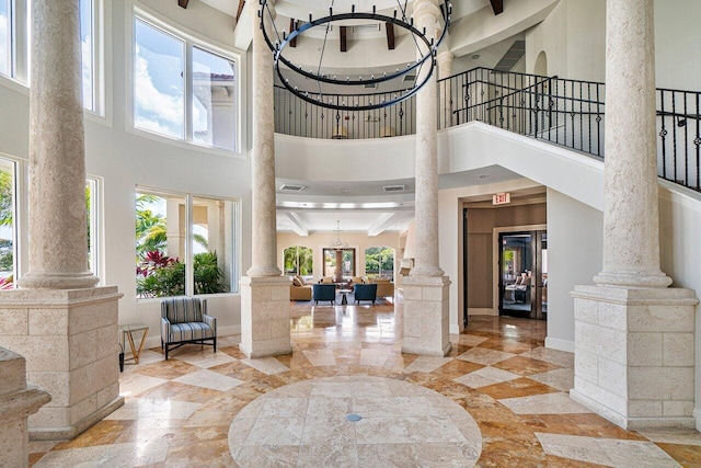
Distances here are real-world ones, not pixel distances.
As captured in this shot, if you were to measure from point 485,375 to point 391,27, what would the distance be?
7.43m

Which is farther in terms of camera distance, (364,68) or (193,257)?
(364,68)

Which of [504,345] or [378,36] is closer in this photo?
[504,345]

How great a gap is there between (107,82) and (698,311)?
8136 millimetres

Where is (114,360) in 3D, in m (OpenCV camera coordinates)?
(-2.55, 1.36, 3.97)

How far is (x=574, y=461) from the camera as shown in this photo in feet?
9.59

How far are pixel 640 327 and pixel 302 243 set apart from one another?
17791 millimetres

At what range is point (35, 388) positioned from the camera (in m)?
1.25

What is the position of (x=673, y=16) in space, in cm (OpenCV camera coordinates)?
(466, -313, 531)

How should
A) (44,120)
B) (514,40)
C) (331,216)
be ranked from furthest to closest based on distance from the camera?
(331,216) → (514,40) → (44,120)

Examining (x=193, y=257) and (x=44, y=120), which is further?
(x=193, y=257)

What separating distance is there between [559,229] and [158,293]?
7334mm

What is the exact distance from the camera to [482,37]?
7.70 m

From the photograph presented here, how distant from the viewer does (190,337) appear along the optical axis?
597 cm

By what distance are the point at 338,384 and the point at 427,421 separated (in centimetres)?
137

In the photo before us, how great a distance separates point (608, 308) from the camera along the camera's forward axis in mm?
3615

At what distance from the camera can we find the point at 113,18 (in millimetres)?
5965

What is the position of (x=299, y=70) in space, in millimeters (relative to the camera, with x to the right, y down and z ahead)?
(-531, -1700, 3832)

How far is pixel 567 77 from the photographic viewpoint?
6.72 meters

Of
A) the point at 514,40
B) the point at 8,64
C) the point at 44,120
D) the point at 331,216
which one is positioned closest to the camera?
the point at 44,120

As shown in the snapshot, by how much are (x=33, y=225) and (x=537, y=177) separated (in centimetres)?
600

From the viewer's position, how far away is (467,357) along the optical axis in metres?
5.85

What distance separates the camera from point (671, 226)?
3652mm
